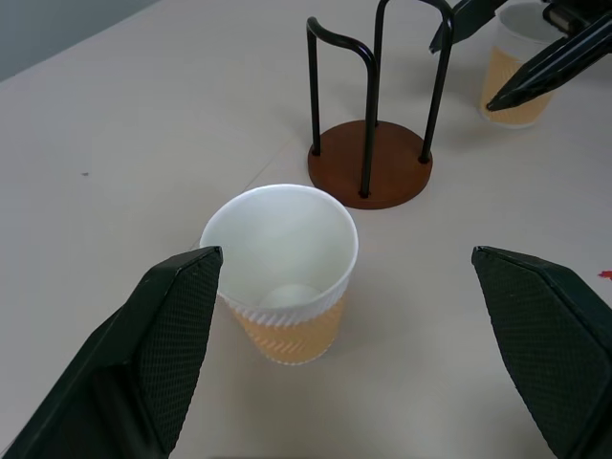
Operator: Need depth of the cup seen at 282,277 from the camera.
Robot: 24.1 cm.
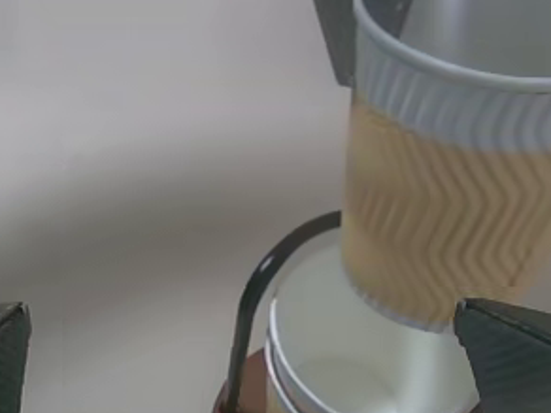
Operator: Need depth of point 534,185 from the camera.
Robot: 17.6 cm.
